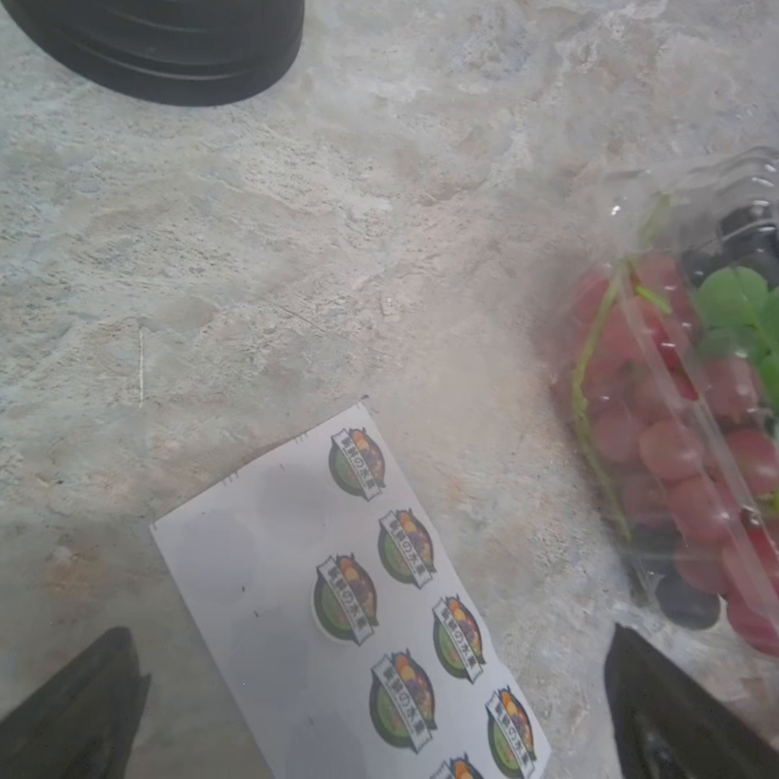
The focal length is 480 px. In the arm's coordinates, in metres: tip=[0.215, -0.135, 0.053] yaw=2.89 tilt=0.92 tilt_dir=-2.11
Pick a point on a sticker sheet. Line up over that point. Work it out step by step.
Sticker sheet: at (270, 512)
Spot straight below the gripper: (316, 624)
Gap right in the picture ≈ -0.015 m
Gap up in the picture ≈ 0.027 m
Picture right, in the arm's axes = (cos(yaw), sin(yaw)) = (cos(2.89), sin(2.89)) = (-0.969, 0.249)
Picture up, in the arm's axes = (-sin(yaw), cos(yaw)) = (-0.249, -0.969)
Move = gap right × picture right + gap up × picture up = -0.015 × (-0.969, 0.249) + 0.027 × (-0.249, -0.969) = (0.008, -0.030) m
New position = tip + move = (0.215, -0.135) + (0.008, -0.030) = (0.223, -0.165) m
Length of the move = √(0.008² + (-0.030)²) = 0.031 m
Lined up already (within 0.02 m)? 0.031 ≥ 0.02, so no
